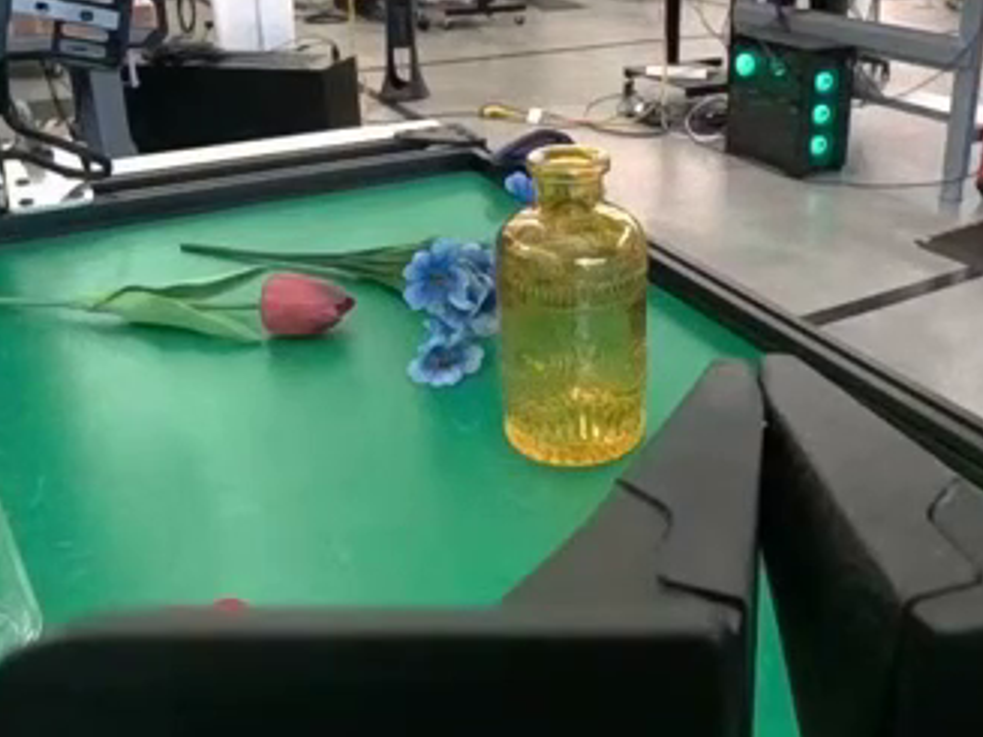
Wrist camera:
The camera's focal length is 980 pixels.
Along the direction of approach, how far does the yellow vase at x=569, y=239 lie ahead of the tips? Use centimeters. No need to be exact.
about 27 cm
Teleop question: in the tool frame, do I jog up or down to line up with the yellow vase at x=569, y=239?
down
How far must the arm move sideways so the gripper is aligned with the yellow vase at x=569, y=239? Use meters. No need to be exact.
0.04 m left
